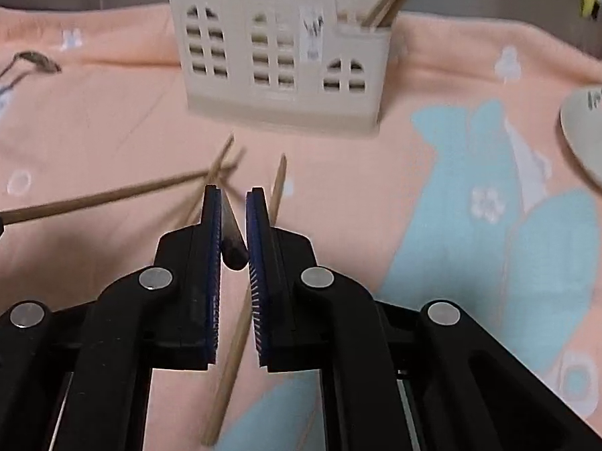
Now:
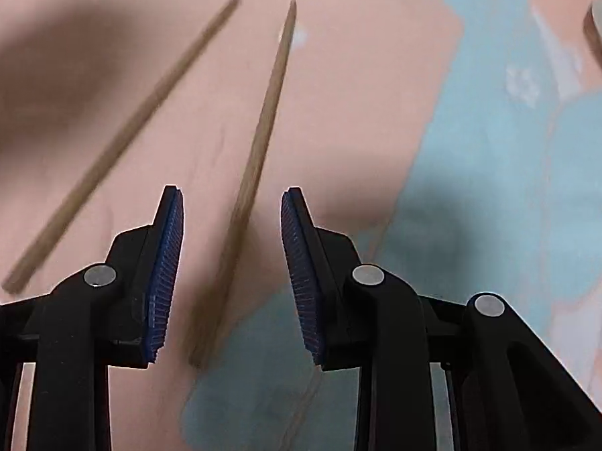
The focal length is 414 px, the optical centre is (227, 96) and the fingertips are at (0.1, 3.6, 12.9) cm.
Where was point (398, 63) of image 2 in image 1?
[372, 204]
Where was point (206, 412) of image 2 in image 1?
out of view
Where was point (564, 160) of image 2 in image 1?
[522, 267]
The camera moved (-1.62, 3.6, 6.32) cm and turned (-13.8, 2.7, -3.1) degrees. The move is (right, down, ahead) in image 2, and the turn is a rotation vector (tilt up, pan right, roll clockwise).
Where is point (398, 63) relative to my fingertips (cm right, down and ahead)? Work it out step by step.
Match in image 1: (372, 204)
Lens distortion: significant, but it mostly cancels in the depth
Corrected for the turn = (372, 204) rotated by (13.8, -2.7, 3.1) degrees = (343, 108)
Parallax in x = 343 - 398 = -55 px
Pixels from centre = 343 - 227 = 116 px
Depth = (focal length · move right - pixels from centre · move ahead) / parallax = (414 · (-1.62) - 116 · 6.32) / (-55) = (-670.68 - 733.12) / (-55) = -1403.8 / (-55) = 25.5 cm
Right of the camera ≈ 11.2 cm
Down from the camera ≈ -2.1 cm
From the fingertips = (right, down, depth) - fingertips = (11.2, -2.1, 25.5) - (0.1, 3.6, 12.9) = (11.1, -5.7, 12.6) cm
Between the fingers? no
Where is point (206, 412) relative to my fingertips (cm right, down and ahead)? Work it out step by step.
Match in image 1: out of view, so can't triangulate
Estimated depth ≈ 12.5 cm
Right of the camera ≈ -0.8 cm
Down from the camera ≈ 12.2 cm
From the fingertips = (right, down, depth) - fingertips = (-0.8, 12.2, 12.5) - (0.1, 3.6, 12.9) = (-0.9, 8.6, -0.4) cm
Between the fingers? no
